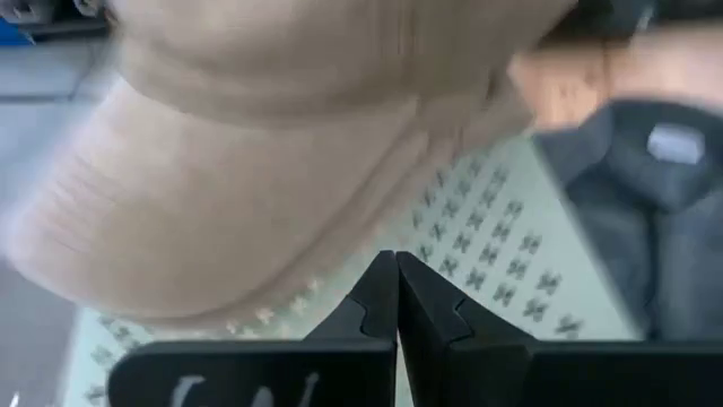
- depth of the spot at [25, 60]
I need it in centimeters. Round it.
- 247 cm
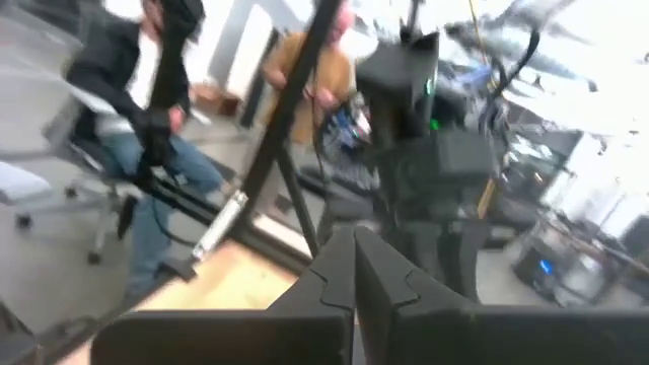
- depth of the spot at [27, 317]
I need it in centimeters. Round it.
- 118 cm
